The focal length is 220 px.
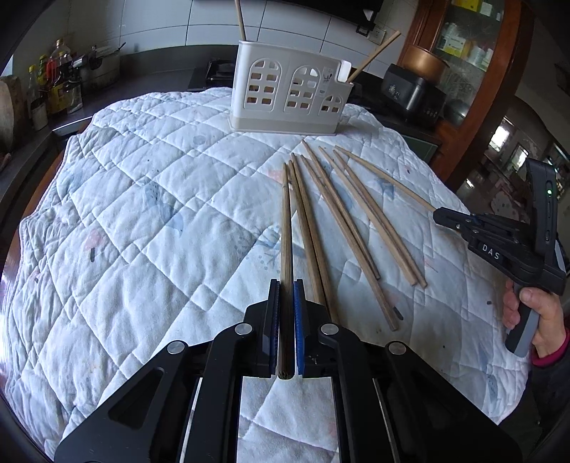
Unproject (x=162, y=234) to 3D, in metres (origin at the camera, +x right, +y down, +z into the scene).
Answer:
(-0.107, 0.003, 0.168)

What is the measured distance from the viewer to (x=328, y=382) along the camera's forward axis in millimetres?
121

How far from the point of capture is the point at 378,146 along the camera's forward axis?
1.304ft

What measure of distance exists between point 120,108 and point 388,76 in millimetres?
1082

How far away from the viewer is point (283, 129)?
0.328 m

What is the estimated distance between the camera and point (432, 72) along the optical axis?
2.042ft

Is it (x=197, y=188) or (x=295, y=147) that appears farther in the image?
(x=295, y=147)

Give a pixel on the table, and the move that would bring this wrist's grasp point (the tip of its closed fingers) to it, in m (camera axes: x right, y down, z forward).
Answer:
(142, 221), offset (-0.133, -0.043, 0.040)

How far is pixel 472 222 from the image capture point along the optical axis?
0.584 feet

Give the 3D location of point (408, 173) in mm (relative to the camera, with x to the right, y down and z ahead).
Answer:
(221, -104, 351)

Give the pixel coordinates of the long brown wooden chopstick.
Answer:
(285, 228)

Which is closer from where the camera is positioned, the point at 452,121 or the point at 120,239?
the point at 120,239

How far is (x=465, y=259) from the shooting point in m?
0.240

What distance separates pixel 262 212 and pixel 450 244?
0.860ft

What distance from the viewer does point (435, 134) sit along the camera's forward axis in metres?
0.846

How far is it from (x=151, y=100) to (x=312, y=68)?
35.7 centimetres

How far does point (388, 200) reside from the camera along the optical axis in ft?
0.907

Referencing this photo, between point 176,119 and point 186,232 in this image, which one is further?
point 176,119

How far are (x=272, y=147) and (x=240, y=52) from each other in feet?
0.494
